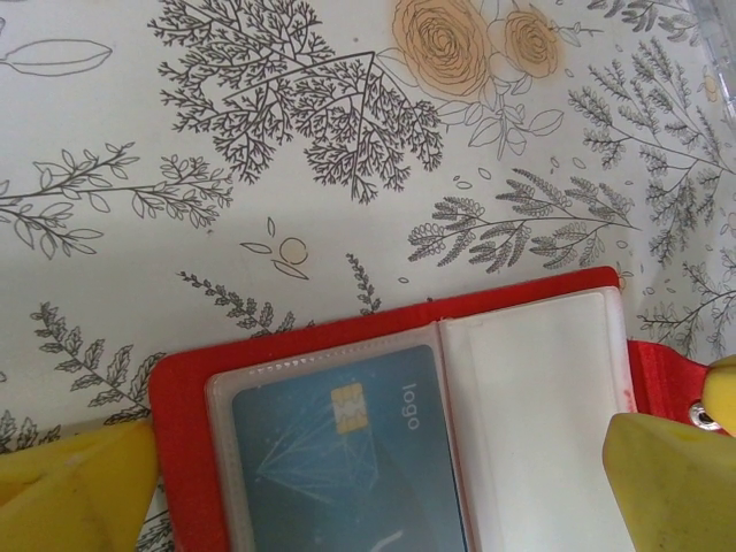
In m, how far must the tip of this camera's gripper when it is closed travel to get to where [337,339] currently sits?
0.03

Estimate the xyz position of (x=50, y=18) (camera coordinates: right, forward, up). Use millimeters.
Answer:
(-73, 100, 58)

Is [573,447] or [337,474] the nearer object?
[337,474]

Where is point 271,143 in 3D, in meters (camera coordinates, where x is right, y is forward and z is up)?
(-0.027, 0.119, 0.036)

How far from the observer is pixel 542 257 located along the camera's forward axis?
15.7 centimetres

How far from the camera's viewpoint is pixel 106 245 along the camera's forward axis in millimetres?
100

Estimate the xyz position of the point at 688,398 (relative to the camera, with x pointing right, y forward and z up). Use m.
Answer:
(0.111, 0.155, -0.043)

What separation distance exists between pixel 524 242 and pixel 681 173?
0.10m

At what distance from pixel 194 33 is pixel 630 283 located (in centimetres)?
17.4

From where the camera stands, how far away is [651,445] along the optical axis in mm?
79

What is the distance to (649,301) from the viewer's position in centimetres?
18.0

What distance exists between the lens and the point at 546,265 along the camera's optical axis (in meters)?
0.16

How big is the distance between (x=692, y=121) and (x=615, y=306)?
12.1 centimetres

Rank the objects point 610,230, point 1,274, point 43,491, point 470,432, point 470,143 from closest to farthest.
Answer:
point 43,491, point 1,274, point 470,432, point 470,143, point 610,230

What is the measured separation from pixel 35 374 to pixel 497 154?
5.63 inches

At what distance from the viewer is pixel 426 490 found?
4.59 inches

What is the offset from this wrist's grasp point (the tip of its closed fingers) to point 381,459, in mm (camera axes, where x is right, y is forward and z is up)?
(1, 18, -11)

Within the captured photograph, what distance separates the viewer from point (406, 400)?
4.59 inches

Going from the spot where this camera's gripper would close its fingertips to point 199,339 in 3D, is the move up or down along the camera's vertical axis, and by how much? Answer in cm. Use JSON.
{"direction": "up", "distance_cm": 1.9}

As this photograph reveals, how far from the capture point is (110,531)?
79 mm

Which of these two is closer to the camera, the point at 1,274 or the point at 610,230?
the point at 1,274

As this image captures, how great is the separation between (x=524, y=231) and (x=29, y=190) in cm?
14.0

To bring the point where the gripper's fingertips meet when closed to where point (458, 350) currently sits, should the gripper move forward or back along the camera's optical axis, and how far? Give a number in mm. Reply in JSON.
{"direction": "forward", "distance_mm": 32}

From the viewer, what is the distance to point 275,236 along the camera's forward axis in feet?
0.38

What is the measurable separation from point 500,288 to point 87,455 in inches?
4.57

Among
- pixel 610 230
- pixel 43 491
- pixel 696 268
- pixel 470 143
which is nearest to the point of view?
pixel 43 491

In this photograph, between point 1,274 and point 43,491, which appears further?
point 1,274
